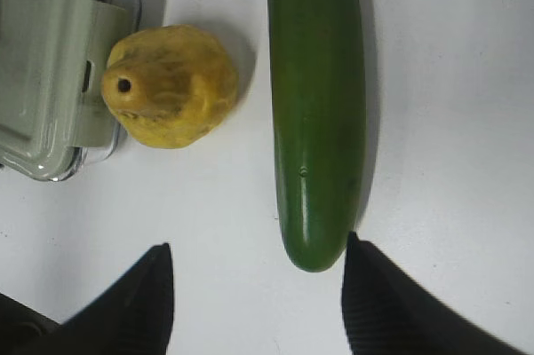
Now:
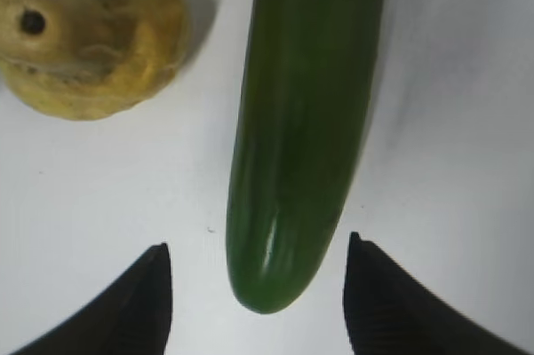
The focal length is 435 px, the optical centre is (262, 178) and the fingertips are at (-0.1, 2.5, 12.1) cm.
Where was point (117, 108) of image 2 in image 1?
[194, 135]
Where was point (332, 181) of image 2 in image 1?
[343, 156]
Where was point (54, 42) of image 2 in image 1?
[137, 94]
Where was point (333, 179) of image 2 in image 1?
[344, 154]
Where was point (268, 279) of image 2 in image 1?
[310, 242]
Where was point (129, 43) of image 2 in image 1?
[188, 88]
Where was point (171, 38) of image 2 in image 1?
[216, 81]
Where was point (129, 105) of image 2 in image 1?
[203, 131]
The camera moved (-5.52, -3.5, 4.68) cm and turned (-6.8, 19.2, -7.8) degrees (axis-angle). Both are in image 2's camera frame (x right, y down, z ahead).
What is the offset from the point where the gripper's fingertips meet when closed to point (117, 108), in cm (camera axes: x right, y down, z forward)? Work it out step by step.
In image 1: (194, 135)
Lens distortion: small
Corrected for the turn = (194, 135) rotated by (6.8, -19.2, 7.8) degrees = (38, 52)
Parallax in x = 38 − 117 = -79 px
Pixels from centre = 38 − 262 = -224 px
Depth = (focal length × move right − pixels from centre × move ahead) ÷ parallax = (435 × (-5.52) − (-224) × 4.68) ÷ (-79) = (-2401.2 − (-1048.32)) ÷ (-79) = -1352.88 ÷ (-79) = 17.1 cm
Right of the camera = (x − centre x) × depth ÷ focal length = (117 − 262) × 17.1 ÷ 435 = -5.7 cm
Down from the camera = (y − centre y) × depth ÷ focal length = (108 − 178) × 17.1 ÷ 435 = -2.8 cm
From the fingertips = (right, down, depth) − fingertips = (-5.7, -2.8, 17.1) − (-0.1, 2.5, 12.1) = (-5.6, -5.3, 5.0) cm
Would closing now pinch that exact spot? no
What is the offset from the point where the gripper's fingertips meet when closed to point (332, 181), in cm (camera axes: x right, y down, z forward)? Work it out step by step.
In image 1: (343, 156)
Lens distortion: small
Corrected for the turn = (343, 156) rotated by (6.8, -19.2, 7.8) degrees = (202, 105)
Parallax in x = 202 − 332 = -130 px
Pixels from centre = 202 − 262 = -60 px
Depth = (focal length × move right − pixels from centre × move ahead) ÷ parallax = (435 × (-5.52) − (-60) × 4.68) ÷ (-130) = (-2401.2 − (-280.8)) ÷ (-130) = -2120.4 ÷ (-130) = 16.3 cm
Right of the camera = (x − centre x) × depth ÷ focal length = (332 − 262) × 16.3 ÷ 435 = 2.6 cm
Down from the camera = (y − centre y) × depth ÷ focal length = (181 − 178) × 16.3 ÷ 435 = 0.1 cm
From the fingertips = (right, down, depth) − fingertips = (2.6, 0.1, 16.3) − (-0.1, 2.5, 12.1) = (2.7, -2.4, 4.2) cm
Would closing now pinch that exact spot? no
